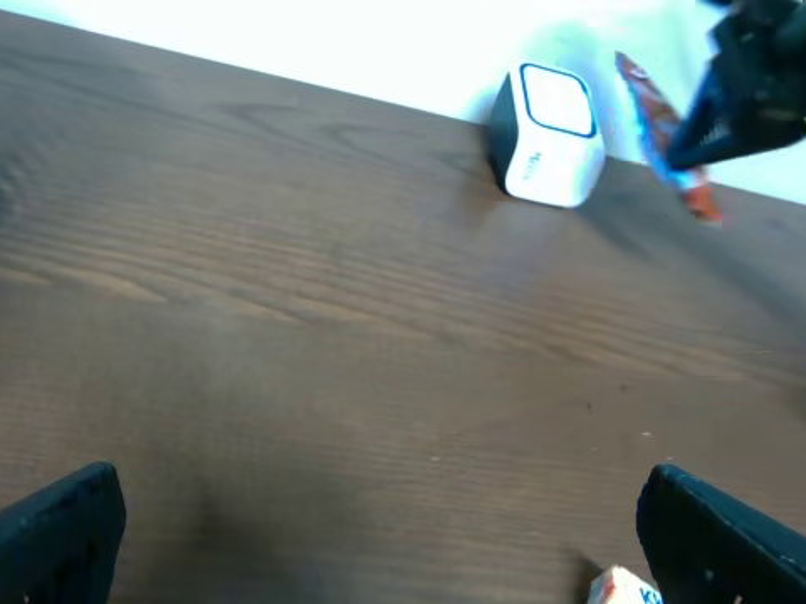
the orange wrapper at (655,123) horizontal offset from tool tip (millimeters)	right by 217
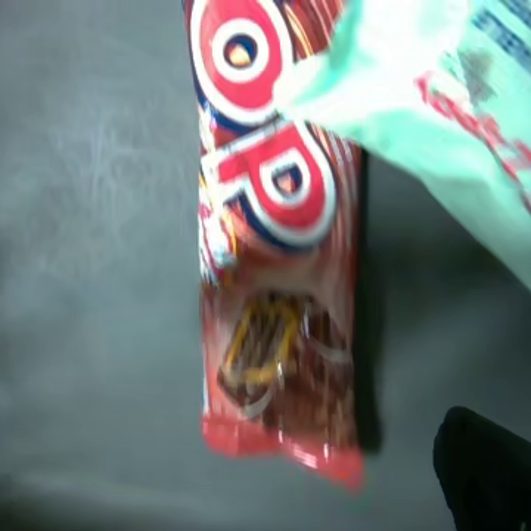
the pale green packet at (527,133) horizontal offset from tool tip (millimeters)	right by 66
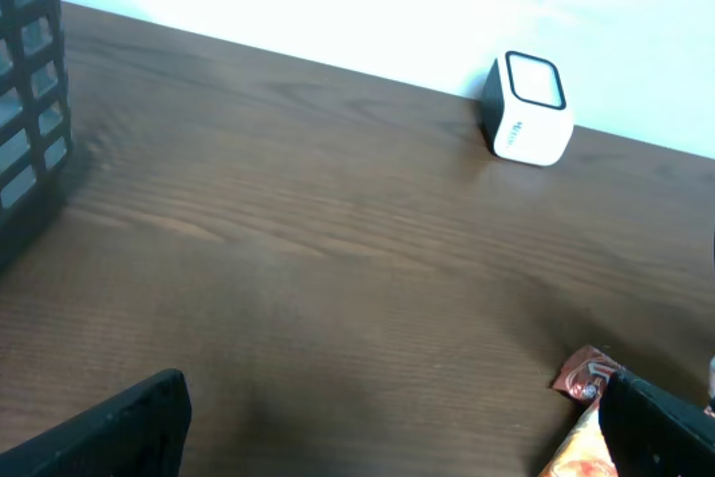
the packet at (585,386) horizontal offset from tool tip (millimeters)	right by 128
